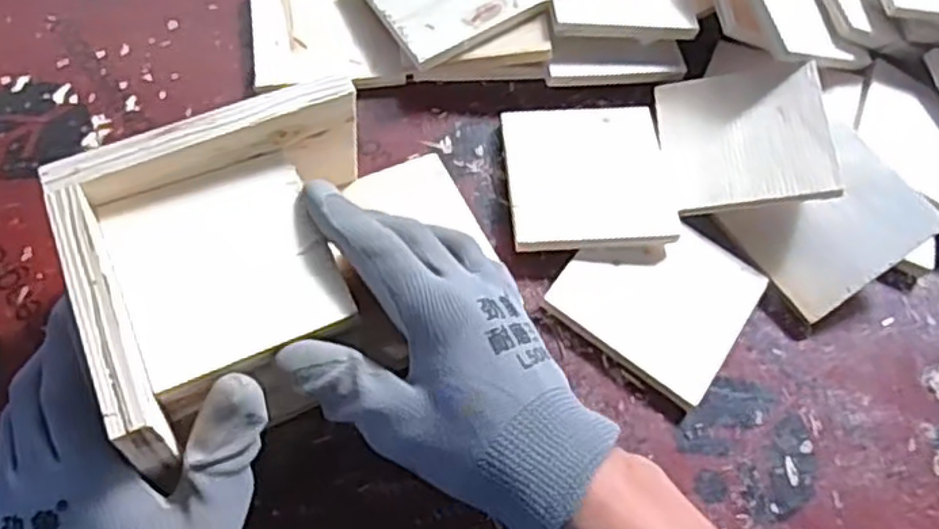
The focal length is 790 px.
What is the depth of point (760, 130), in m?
0.454
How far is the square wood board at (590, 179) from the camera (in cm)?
45.7
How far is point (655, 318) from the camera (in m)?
0.423
